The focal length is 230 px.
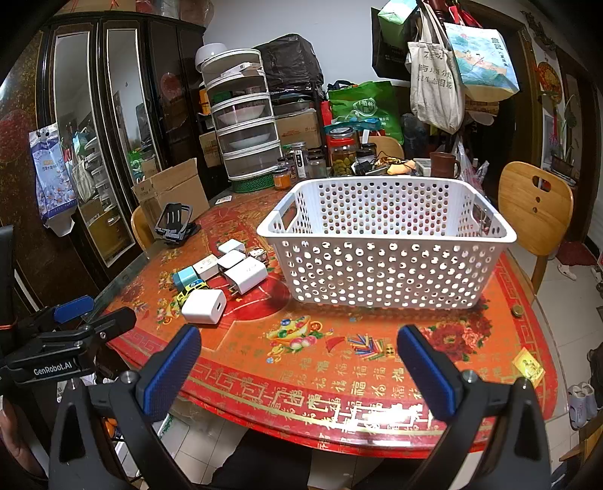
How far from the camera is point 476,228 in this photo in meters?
0.27

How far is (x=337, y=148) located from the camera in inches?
29.34

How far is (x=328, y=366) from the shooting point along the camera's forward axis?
0.804 ft

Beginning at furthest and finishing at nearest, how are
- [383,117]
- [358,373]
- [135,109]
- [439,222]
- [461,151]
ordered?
[135,109], [383,117], [461,151], [439,222], [358,373]

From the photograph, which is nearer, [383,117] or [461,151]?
[461,151]

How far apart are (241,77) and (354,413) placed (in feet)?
3.12

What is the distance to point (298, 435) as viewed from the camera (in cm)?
18.5

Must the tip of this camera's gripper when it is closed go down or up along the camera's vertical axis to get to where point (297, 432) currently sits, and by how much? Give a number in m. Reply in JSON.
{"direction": "down", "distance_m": 0.140}

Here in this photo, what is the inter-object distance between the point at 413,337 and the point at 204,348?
29.4 cm

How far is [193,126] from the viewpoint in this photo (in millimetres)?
1222

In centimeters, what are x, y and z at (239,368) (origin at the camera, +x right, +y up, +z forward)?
(-7.5, -13.9, 26.3)

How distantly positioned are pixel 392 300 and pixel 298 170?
2.357ft

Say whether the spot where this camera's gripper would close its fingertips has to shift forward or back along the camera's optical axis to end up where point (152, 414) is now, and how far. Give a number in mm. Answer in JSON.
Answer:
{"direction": "back", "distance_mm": 74}

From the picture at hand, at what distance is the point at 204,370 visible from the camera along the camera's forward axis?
0.27 m

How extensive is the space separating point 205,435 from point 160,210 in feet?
3.11

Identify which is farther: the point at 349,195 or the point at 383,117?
the point at 383,117

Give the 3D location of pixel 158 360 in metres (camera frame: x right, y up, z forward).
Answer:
(-0.056, -0.041, 0.073)

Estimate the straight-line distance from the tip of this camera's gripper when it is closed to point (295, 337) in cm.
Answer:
17.4

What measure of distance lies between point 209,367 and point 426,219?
0.42m

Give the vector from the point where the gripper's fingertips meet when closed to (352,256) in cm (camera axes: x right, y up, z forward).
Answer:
(5.6, 3.8, 11.1)

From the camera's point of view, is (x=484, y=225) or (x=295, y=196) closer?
(x=484, y=225)

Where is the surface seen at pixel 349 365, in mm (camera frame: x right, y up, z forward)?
(59, -123, 241)

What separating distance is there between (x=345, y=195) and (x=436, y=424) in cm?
37.7

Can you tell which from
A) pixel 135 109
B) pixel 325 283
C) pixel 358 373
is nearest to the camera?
pixel 358 373

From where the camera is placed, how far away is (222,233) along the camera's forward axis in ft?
1.98

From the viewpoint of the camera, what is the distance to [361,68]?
1111 mm

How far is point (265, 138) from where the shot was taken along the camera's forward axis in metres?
0.81
